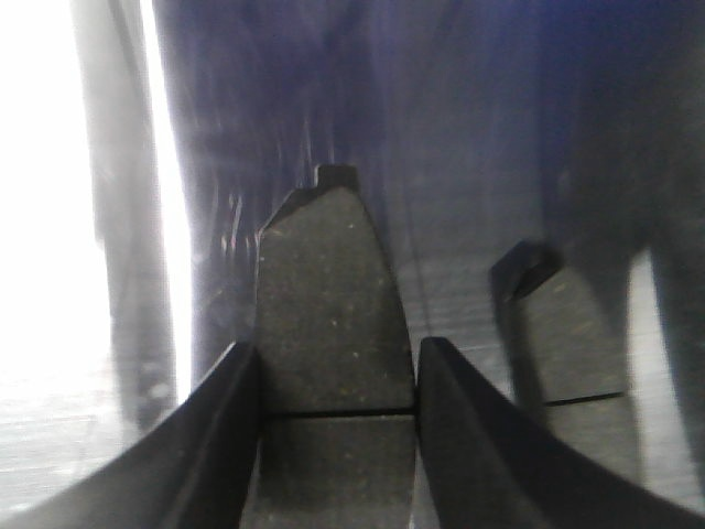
Which is closer: pixel column 405, row 279, pixel column 522, row 45? Pixel column 405, row 279 is closer.
Which is closer: pixel column 490, row 356, pixel column 289, row 298? Pixel column 289, row 298 is closer.
Which is closer: pixel column 166, row 440, pixel column 373, row 336? Pixel column 166, row 440 is closer.
I need the actual distance from pixel column 405, row 279 to pixel column 166, row 440, not the on-screen one. Answer in inches. Roughly is fine. 6 inches or so.
What distance is there between pixel column 289, row 298 and pixel column 625, row 346? Answer in inches. Roughly is fine. About 6 inches apart.
what is distance of pixel column 625, row 346 to the camera
Answer in inches. Roughly is fine. 8 inches.
From pixel column 522, row 45, how far is pixel column 490, row 356? Answer in inches. Roughly is fine. They're about 5 inches apart.
